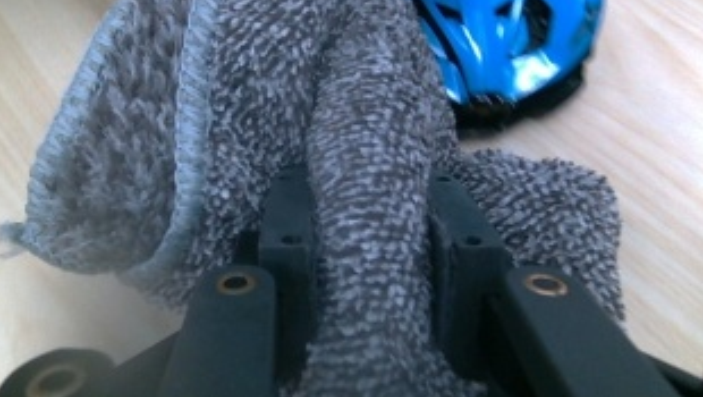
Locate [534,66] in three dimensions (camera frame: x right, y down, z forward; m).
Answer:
(0.046, -0.033, 0.126)

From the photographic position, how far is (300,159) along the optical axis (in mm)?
82

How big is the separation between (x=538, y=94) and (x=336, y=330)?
0.09 m

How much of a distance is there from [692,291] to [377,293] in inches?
3.91

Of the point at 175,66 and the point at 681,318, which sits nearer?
the point at 175,66

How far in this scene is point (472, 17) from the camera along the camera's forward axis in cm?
12.7

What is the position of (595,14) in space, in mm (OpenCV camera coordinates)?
(61, -47, 127)

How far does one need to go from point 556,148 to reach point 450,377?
0.296ft

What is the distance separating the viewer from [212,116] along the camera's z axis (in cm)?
7.4

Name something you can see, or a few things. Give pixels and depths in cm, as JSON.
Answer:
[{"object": "bunched grey terry cloth", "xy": [291, 85], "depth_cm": 7.7}]

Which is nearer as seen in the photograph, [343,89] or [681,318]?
[343,89]

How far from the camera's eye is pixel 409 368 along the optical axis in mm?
63

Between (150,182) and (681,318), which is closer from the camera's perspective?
(150,182)

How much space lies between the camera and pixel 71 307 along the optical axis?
11.7 cm

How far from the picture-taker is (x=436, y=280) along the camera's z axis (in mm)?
73

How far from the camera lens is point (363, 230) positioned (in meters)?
0.07

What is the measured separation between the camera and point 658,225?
0.13 m

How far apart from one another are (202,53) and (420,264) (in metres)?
0.04
